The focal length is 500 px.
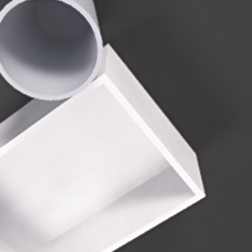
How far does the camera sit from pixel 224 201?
18.02 inches

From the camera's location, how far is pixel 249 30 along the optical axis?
38.5 centimetres

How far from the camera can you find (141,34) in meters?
0.387

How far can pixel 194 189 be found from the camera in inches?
14.75

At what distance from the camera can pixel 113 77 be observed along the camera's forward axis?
34.6 centimetres

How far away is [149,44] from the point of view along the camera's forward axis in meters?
0.391
